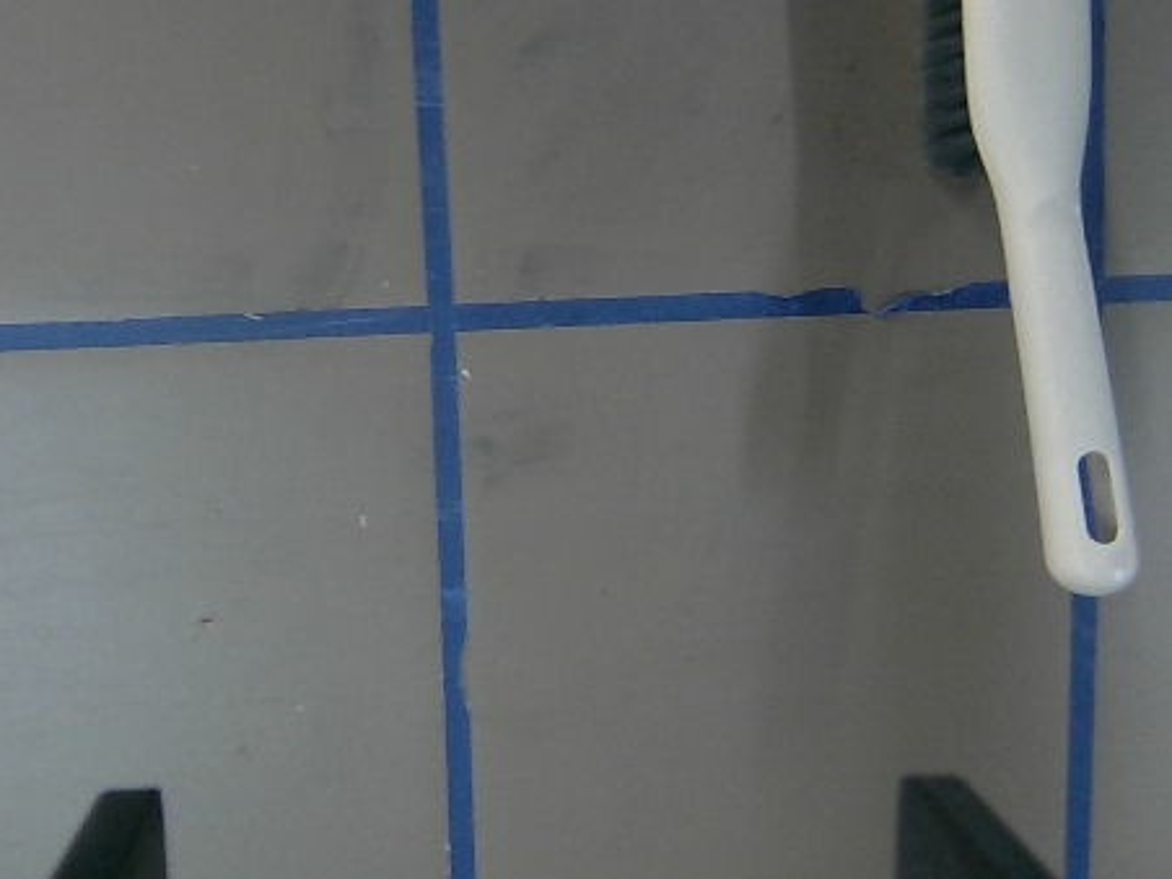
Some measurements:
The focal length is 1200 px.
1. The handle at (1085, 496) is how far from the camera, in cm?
36 centimeters.
